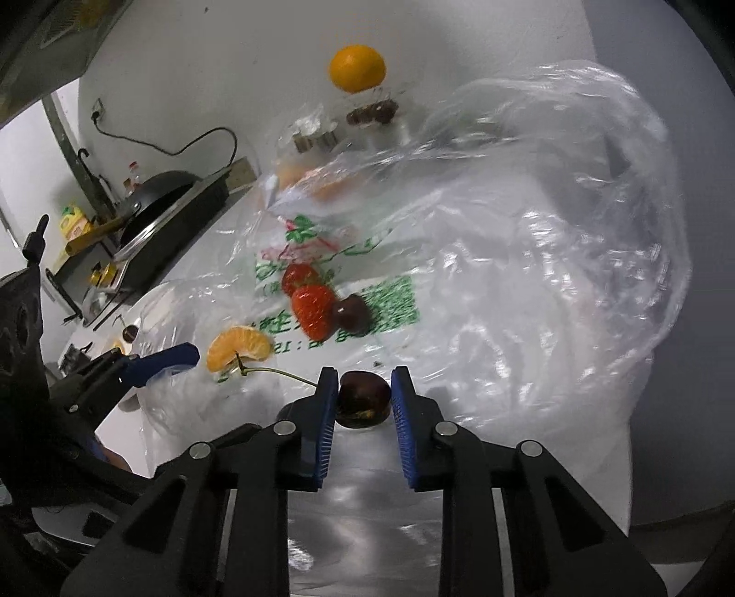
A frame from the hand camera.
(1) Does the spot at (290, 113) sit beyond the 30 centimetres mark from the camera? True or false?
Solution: true
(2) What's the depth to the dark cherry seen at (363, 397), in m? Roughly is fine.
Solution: 0.12 metres
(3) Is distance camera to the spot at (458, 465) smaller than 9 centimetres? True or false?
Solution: true
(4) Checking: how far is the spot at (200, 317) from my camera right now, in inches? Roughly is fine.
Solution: 9 inches
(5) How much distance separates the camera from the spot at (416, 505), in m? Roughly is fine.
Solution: 0.11 metres
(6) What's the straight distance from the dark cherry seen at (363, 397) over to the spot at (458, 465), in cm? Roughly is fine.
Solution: 6 centimetres
